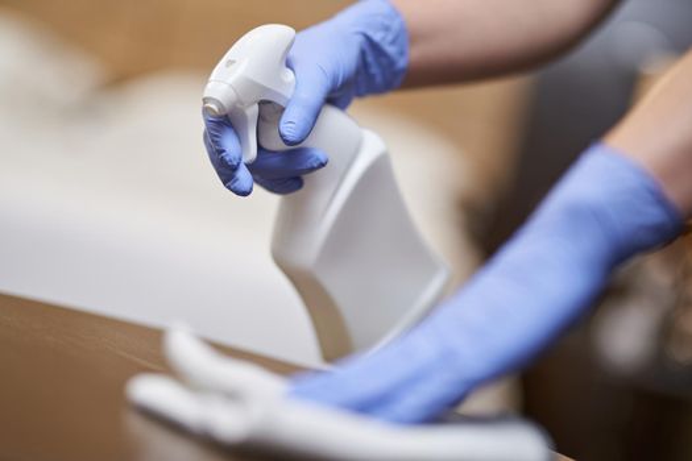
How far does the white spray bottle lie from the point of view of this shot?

1.34 meters

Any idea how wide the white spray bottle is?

0.10 meters

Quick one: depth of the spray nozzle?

1.23 meters

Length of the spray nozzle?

0.10 meters

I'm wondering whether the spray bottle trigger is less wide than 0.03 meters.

yes

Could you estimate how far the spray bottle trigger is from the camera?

1.26 meters

